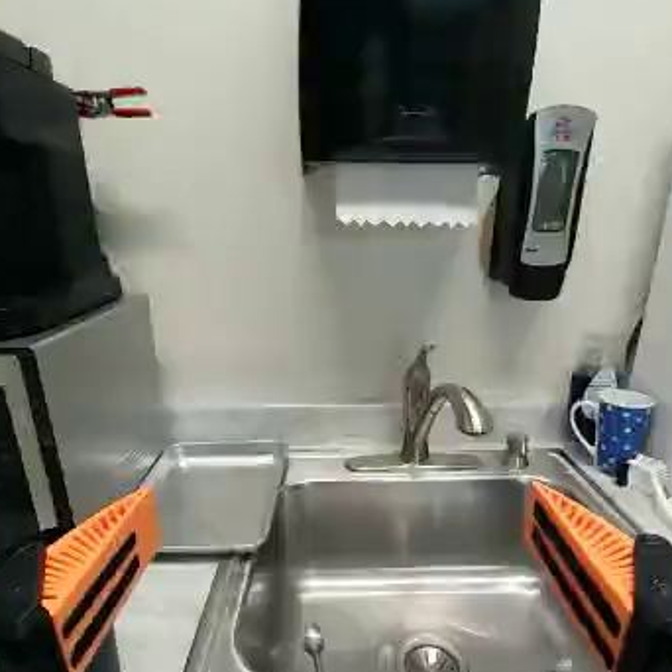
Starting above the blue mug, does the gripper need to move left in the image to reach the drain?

Yes

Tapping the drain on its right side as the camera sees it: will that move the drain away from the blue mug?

Yes

